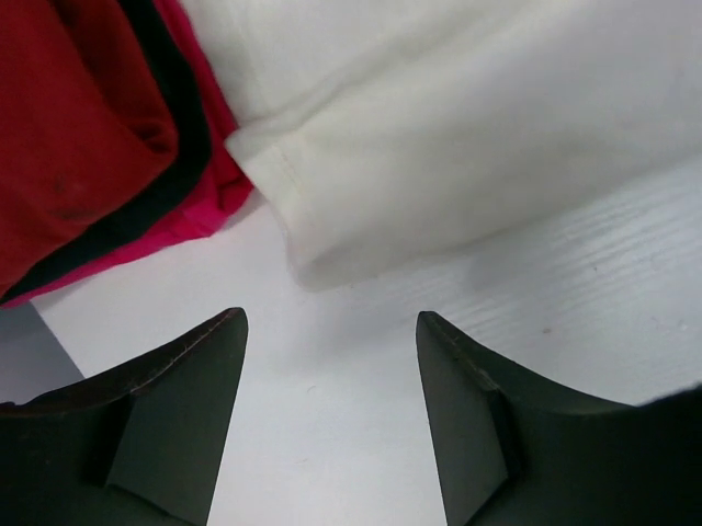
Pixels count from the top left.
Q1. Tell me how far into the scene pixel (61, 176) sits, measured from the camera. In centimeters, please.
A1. 13.2 centimeters

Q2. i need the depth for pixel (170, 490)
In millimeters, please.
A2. 89 millimeters

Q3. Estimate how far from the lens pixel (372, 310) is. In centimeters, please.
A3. 20.0 centimeters

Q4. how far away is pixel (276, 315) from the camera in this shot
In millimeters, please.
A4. 221 millimeters

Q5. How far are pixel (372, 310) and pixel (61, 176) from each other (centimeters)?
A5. 13.1 centimeters

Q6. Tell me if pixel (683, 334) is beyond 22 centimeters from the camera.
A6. no

